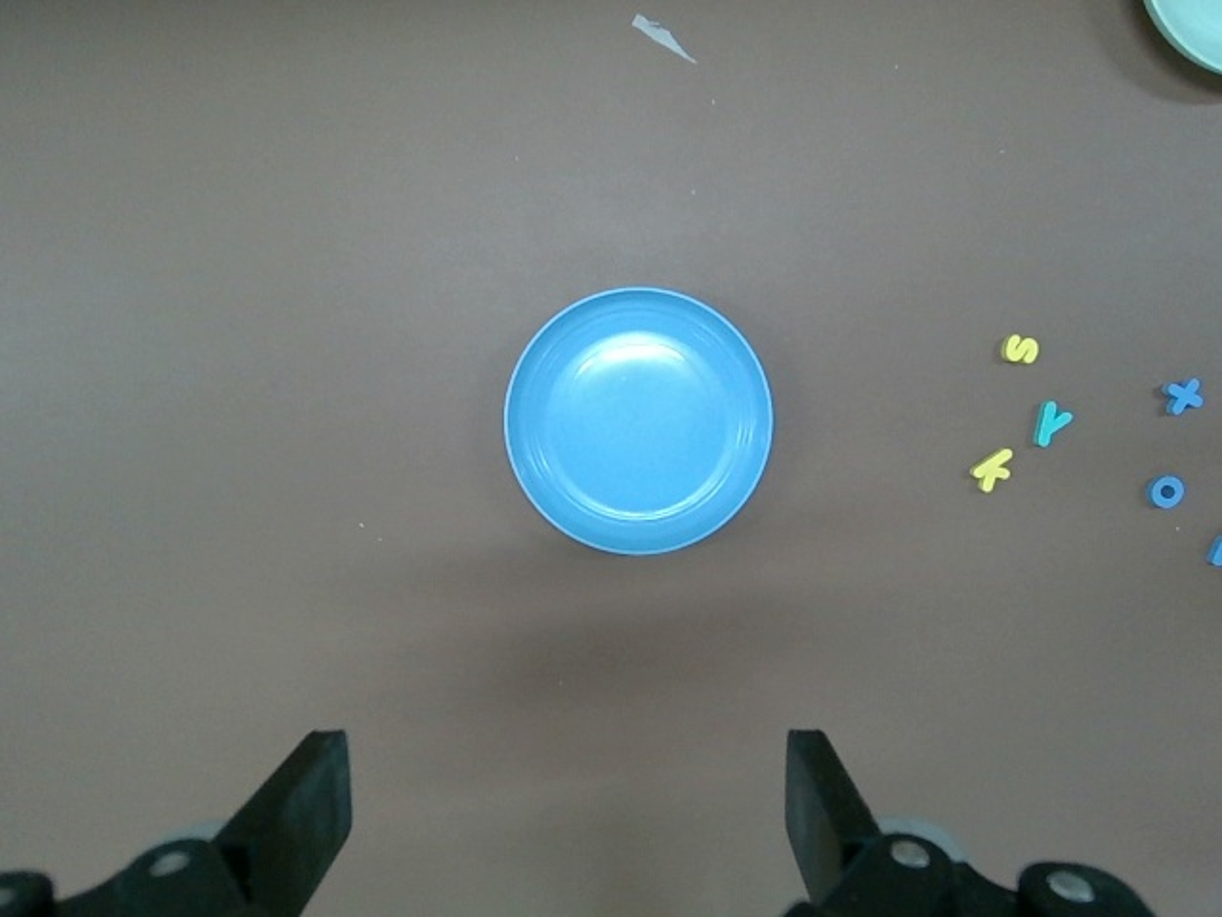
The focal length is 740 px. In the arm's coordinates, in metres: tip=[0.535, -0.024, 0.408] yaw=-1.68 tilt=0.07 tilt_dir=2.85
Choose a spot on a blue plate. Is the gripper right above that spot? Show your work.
Blue plate: at (638, 402)
Where the gripper would land: (610, 464)
Error right in the picture ≈ 0.022 m
Error up in the picture ≈ 0.047 m
Picture right, in the arm's axes = (cos(yaw), sin(yaw)) = (cos(-1.68), sin(-1.68)) = (-0.109, -0.994)
Picture up, in the arm's axes = (-sin(yaw), cos(yaw)) = (0.994, -0.109)
Move = error right · picture right + error up · picture up = 0.022 · (-0.109, -0.994) + 0.047 · (0.994, -0.109) = (0.044, -0.027) m
Target = tip + move = (0.535, -0.024) + (0.044, -0.027) = (0.579, -0.051) m
Length of the move = √(0.044² + (-0.027)²) = 0.052 m
Lined up (within 0.02 m)? 0.052 ≥ 0.02, so no
